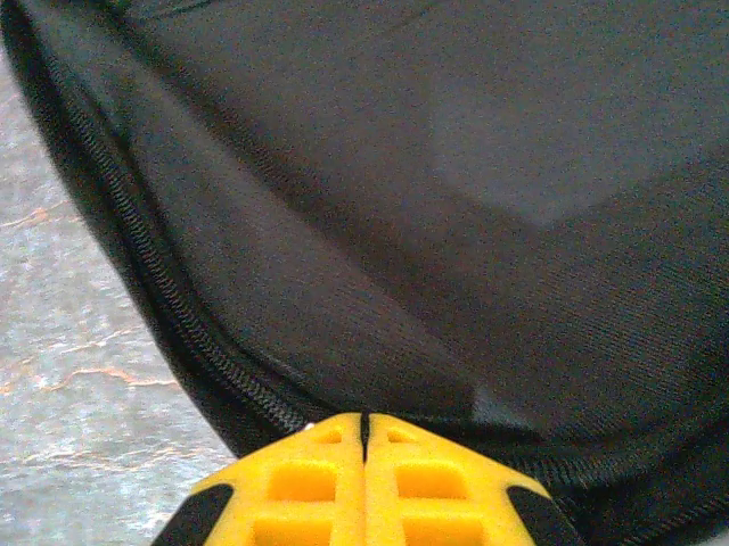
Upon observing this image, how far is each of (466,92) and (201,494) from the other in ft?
0.572

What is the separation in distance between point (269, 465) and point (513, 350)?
10.1 centimetres

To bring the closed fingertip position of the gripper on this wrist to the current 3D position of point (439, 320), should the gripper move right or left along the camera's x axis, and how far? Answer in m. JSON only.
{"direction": "right", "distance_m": 0.024}

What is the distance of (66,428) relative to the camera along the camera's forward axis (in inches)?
8.97

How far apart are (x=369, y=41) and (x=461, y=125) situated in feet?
0.191

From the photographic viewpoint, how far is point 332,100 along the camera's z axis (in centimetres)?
19.0

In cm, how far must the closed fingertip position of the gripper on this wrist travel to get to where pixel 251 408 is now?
6.9

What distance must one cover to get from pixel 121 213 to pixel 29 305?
0.388 ft

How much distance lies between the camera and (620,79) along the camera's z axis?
17.4 centimetres

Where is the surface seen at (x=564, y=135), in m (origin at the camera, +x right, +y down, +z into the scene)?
(0.076, -0.052, 0.172)

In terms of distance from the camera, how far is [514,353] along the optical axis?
0.150 metres

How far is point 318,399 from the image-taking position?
5.98 inches

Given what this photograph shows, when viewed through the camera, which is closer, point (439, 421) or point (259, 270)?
point (439, 421)

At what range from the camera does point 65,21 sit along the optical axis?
0.229 m

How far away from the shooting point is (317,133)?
7.32 inches

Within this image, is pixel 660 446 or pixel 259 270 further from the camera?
pixel 259 270

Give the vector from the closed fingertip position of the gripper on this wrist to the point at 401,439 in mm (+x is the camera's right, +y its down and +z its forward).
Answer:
(6, -3, -11)

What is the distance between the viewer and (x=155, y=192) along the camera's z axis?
7.70 inches

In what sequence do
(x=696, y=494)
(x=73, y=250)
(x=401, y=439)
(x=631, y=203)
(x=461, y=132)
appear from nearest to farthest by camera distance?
(x=401, y=439) → (x=696, y=494) → (x=631, y=203) → (x=461, y=132) → (x=73, y=250)

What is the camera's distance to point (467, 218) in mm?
165

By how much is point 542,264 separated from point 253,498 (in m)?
0.126

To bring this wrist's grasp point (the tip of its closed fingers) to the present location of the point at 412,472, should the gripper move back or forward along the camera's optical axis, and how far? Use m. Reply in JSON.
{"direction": "back", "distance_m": 0.019}

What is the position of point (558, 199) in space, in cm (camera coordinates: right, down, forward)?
(6.9, -2.6, 16.3)

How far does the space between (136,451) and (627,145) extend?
0.842ft

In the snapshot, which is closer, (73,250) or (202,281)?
(202,281)

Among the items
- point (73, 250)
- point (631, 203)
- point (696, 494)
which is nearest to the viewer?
point (696, 494)

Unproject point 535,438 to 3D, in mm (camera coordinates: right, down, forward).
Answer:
(53, 54, 140)
